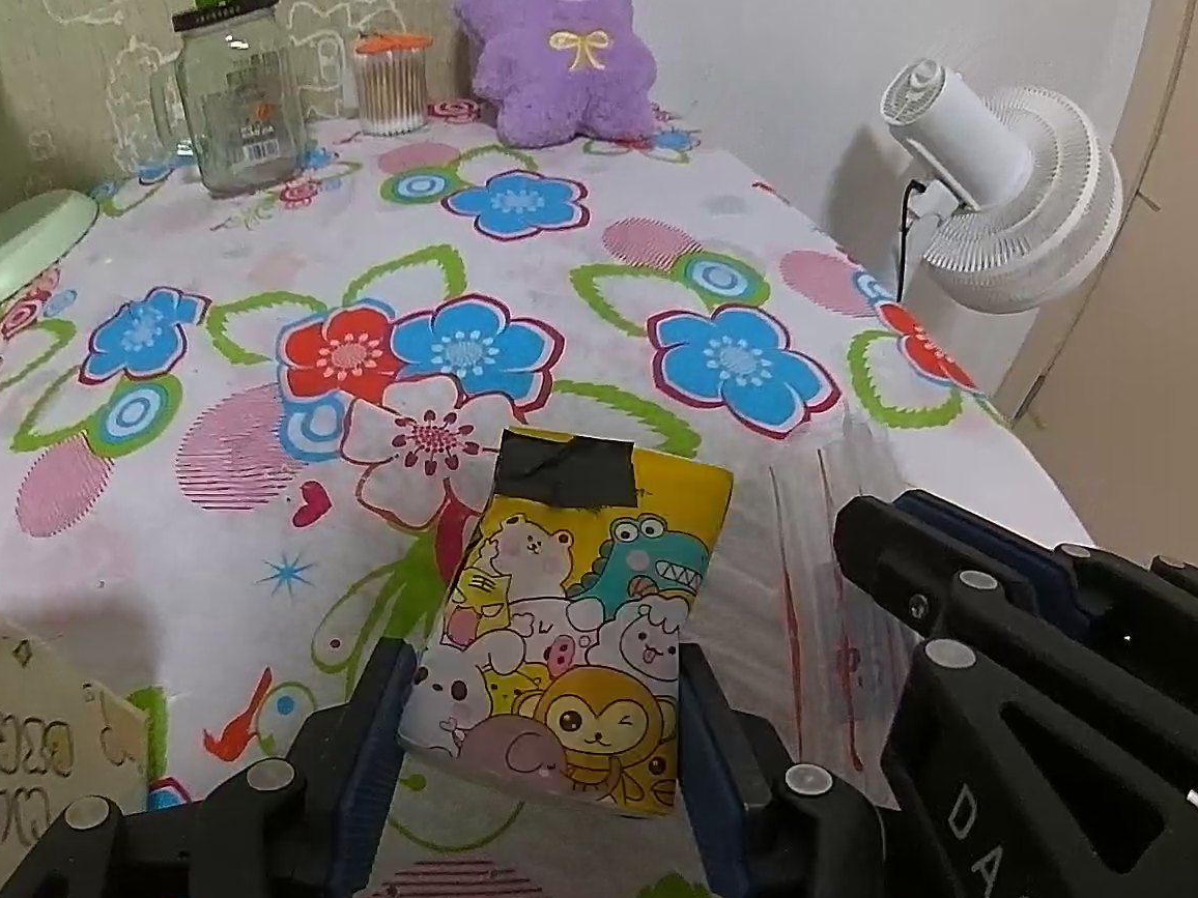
<question>Does the yellow cartoon tissue pack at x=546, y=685 have a width smaller than 23 mm?
A: No B: Yes</question>
<answer>A</answer>
<question>Direction in the image for moving the yellow cartoon tissue pack to the purple plush rabbit? Pick up or down.
A: up B: down</question>
<answer>A</answer>
<question>depth check: moving the yellow cartoon tissue pack to the purple plush rabbit, does it go closer to the camera or farther from it?
A: farther B: closer</question>
<answer>A</answer>
